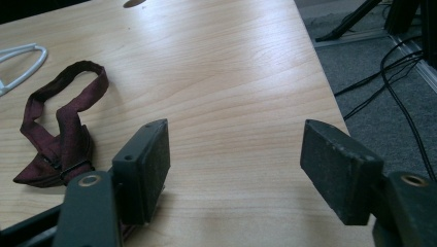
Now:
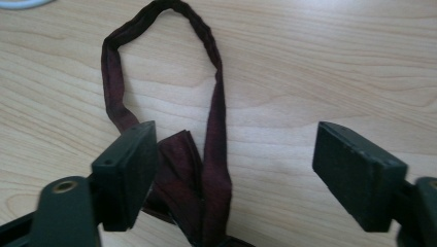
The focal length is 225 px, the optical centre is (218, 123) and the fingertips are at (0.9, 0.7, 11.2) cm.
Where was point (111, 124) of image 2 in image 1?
[28, 143]
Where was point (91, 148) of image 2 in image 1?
[7, 167]
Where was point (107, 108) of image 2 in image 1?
[21, 127]
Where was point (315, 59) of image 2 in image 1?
[176, 62]
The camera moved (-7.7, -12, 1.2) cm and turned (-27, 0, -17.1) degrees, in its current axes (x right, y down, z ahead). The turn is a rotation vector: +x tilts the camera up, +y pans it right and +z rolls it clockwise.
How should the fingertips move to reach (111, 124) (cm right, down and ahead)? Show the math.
Match in image 1: (28, 143)
Lens distortion: small
With the camera's turn undone = (28, 143) rotated by (27, 0, 17.1) degrees = (21, -34)
Shift in y = -34 − 124 = -158 px
Pixels from centre = -34 − 123 = -157 px
Depth = (focal length × move down − pixels from centre × move ahead) / shift = (225 × (-12) − (-157) × 1.2) / (-158) = (-2700 − (-188.4)) / (-158) = -2511.6 / (-158) = 15.9 cm
Right of the camera = (x − centre x) × depth / focal length = (111 − 218) × 15.9 / 225 = -7.6 cm
Down from the camera = (y − centre y) × depth / focal length = (124 − 123) × 15.9 / 225 = 0.1 cm
Offset = (right, down, depth) − fingertips = (-7.6, 0.1, 15.9) − (0.9, 0.7, 11.2) = (-8.5, -0.6, 4.7) cm
Would the fingertips close on that exact spot? no
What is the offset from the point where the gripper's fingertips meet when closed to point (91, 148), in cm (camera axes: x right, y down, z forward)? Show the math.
Match in image 1: (7, 167)
Lens distortion: small
With the camera's turn undone = (7, 167) rotated by (27, 0, 17.1) degrees = (1, -11)
Shift in y = -11 − 148 = -159 px
Pixels from centre = -11 − 123 = -134 px
Depth = (focal length × move down − pixels from centre × move ahead) / shift = (225 × (-12) − (-134) × 1.2) / (-159) = (-2700 − (-160.8)) / (-159) = -2539.2 / (-159) = 16.0 cm
Right of the camera = (x − centre x) × depth / focal length = (91 − 218) × 16.0 / 225 = -9.0 cm
Down from the camera = (y − centre y) × depth / focal length = (148 − 123) × 16.0 / 225 = 1.8 cm
Offset = (right, down, depth) − fingertips = (-9.0, 1.8, 16.0) − (0.9, 0.7, 11.2) = (-9.9, 1.1, 4.8) cm
Would the fingertips close on that exact spot? no
